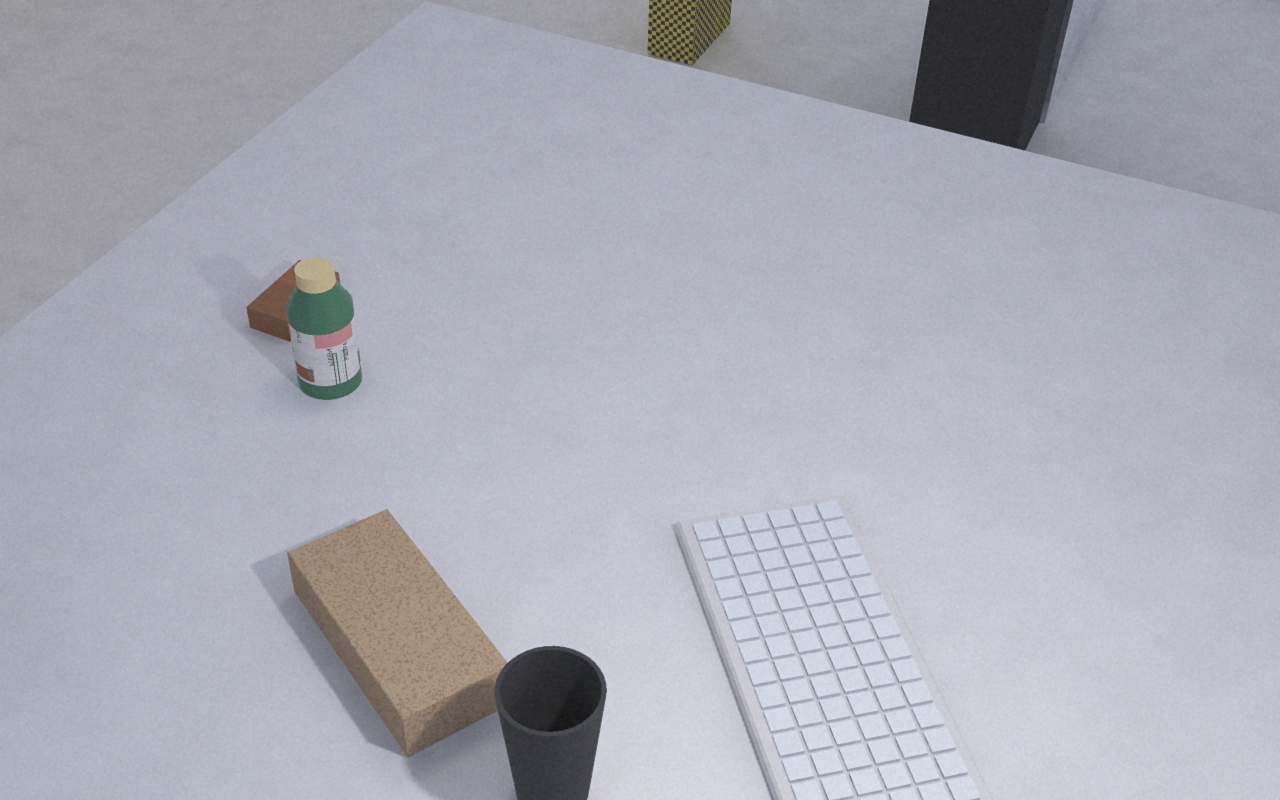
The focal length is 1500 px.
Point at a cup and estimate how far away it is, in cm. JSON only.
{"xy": [551, 705], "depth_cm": 92.0}
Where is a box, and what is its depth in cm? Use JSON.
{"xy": [398, 630], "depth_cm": 97.6}
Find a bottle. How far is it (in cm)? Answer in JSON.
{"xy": [323, 332], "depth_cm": 116.1}
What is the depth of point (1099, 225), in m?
1.422
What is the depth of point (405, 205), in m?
1.416
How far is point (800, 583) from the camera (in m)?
1.049
